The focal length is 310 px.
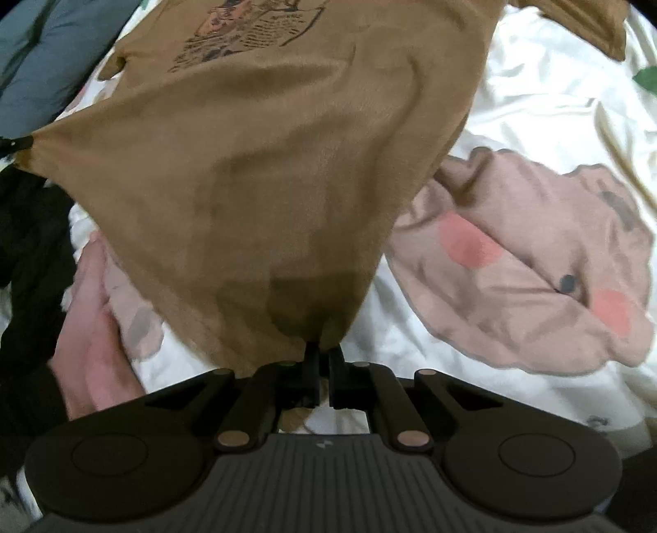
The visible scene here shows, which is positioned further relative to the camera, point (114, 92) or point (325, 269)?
point (114, 92)

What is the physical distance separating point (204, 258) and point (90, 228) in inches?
11.16

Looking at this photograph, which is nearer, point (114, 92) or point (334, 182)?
point (334, 182)

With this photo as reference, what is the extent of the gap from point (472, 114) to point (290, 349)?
183mm

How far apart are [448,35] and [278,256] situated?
0.184 m

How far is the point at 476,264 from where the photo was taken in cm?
14.8

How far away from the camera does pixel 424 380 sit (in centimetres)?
8.3

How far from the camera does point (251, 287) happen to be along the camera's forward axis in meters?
0.151

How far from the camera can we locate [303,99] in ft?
0.506

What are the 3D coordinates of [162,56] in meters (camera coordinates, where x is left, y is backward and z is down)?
(0.238, -0.306, -0.324)

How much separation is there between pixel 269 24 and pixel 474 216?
0.957ft

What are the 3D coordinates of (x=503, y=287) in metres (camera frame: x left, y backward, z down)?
(-0.093, -0.142, 0.004)

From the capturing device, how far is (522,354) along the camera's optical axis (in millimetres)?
138

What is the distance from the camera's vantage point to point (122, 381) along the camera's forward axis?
0.715ft

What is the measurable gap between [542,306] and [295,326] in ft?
0.429

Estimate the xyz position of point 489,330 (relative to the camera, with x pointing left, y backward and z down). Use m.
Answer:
(-0.087, -0.146, 0.027)

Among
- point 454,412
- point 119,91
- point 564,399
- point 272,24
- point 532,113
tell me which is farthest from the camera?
point 119,91

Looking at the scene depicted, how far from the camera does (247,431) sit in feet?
0.194

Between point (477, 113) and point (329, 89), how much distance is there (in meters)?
0.097

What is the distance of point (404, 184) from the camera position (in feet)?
0.473

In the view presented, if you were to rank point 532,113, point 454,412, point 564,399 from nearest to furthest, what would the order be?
point 454,412 → point 564,399 → point 532,113

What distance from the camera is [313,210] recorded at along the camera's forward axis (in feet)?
0.481

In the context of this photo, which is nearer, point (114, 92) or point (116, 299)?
point (116, 299)
